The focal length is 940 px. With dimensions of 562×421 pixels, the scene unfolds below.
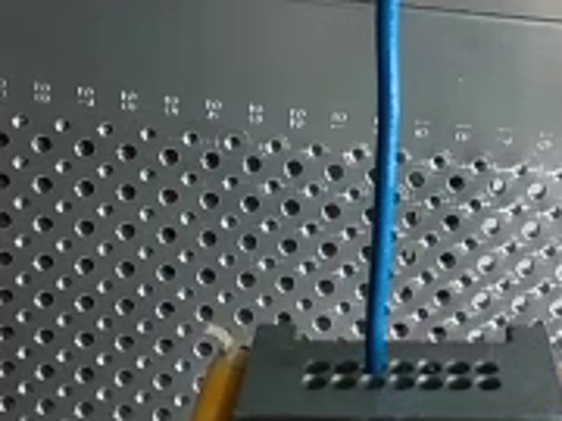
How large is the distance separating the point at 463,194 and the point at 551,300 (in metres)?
0.072

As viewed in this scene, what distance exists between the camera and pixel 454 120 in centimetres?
44.4

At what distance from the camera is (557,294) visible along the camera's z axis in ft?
1.515

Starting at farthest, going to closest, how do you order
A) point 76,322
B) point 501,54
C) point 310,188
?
point 76,322, point 310,188, point 501,54

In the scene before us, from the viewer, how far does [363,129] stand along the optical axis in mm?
450

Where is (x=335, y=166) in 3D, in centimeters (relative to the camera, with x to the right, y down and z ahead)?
(2.7, -2.1, 45.9)

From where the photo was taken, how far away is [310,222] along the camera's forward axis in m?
0.467

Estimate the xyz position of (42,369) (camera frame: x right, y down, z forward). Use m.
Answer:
(-0.123, 0.083, 0.504)

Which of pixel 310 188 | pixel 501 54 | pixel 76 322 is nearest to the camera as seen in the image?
pixel 501 54

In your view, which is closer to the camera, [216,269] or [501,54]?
[501,54]

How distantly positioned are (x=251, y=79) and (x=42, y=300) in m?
0.158

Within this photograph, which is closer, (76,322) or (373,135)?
(373,135)

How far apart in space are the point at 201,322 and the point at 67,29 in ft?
0.509

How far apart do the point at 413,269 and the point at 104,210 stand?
0.155 meters

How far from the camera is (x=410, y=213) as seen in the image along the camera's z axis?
464mm

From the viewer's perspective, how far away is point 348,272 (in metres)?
0.473

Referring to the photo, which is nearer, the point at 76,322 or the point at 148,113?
the point at 148,113

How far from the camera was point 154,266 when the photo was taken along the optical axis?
18.87 inches

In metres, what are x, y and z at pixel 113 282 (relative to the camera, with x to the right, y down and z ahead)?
(-0.083, 0.036, 0.484)

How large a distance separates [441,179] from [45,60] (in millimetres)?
194

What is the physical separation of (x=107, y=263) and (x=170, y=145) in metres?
0.069

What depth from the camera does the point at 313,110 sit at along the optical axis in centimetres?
45.0

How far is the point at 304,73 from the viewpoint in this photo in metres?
0.445
